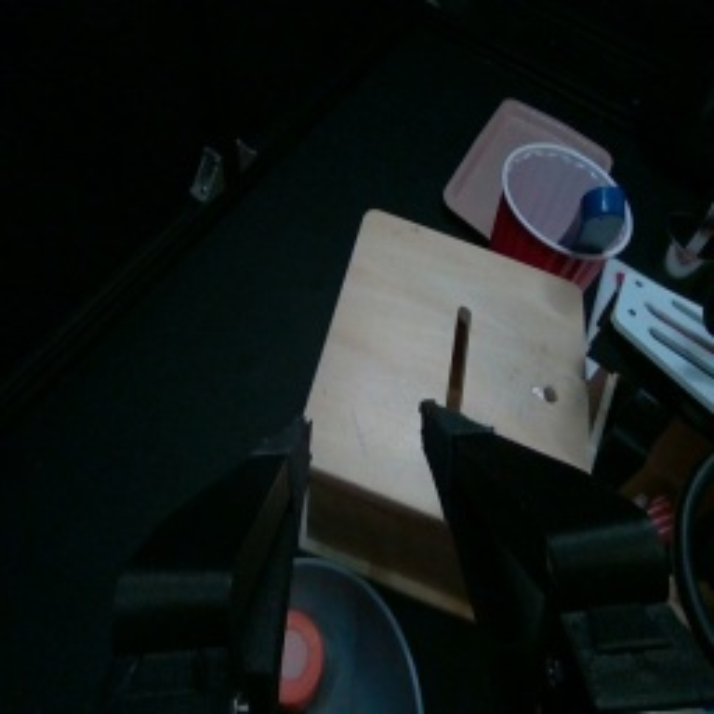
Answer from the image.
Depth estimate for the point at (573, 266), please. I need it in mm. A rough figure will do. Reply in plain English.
Seen from the camera, the point at (573, 266) lies at a depth of 284 mm.
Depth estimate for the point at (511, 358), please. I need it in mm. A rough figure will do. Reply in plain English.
Seen from the camera, the point at (511, 358) lies at a depth of 232 mm.
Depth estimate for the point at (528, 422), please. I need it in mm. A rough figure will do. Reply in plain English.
Seen from the camera, the point at (528, 422) lies at a depth of 215 mm.
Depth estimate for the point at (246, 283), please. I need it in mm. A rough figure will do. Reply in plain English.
Seen from the camera, the point at (246, 283) lies at a depth of 356 mm.
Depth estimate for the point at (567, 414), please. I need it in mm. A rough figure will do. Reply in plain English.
Seen from the camera, the point at (567, 414) lies at a depth of 220 mm.
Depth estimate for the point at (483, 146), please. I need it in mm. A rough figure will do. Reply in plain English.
Seen from the camera, the point at (483, 146) lies at a depth of 468 mm.
